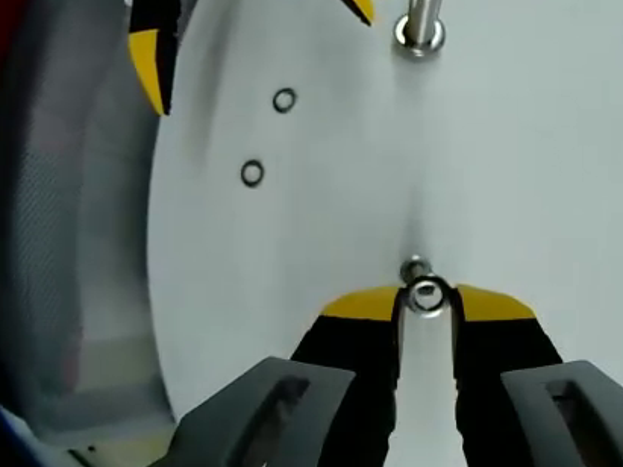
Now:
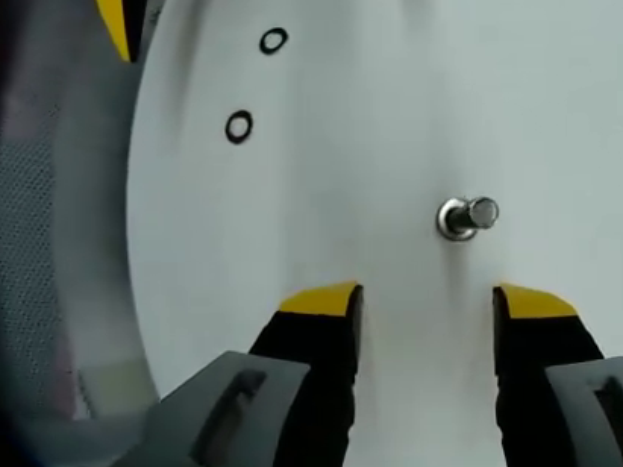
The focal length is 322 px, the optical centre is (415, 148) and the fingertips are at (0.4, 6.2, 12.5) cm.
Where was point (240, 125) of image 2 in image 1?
[254, 172]
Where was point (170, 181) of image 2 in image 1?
[189, 208]
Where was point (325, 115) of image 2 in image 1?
[324, 178]
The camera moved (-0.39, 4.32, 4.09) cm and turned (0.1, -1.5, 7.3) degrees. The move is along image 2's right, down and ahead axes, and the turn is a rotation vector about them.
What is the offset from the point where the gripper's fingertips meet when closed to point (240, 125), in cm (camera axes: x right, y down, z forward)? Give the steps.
Match in image 1: (254, 172)
Lens distortion: too large to triangulate
Depth by eye ~ 15.8 cm
Right of the camera ~ -9.6 cm
Down from the camera ~ -1.2 cm
From the fingertips = (right, down, depth) - fingertips = (-9.6, -1.2, 15.8) - (0.4, 6.2, 12.5) = (-10.0, -7.4, 3.3) cm
Between the fingers? no
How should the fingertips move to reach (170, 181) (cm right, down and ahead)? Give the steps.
Match in image 1: (189, 208)
Lens distortion: too large to triangulate
Depth by eye ~ 14.9 cm
Right of the camera ~ -14.4 cm
Down from the camera ~ 1.9 cm
From the fingertips = (right, down, depth) - fingertips = (-14.4, 1.9, 14.9) - (0.4, 6.2, 12.5) = (-14.8, -4.3, 2.4) cm
Between the fingers? no
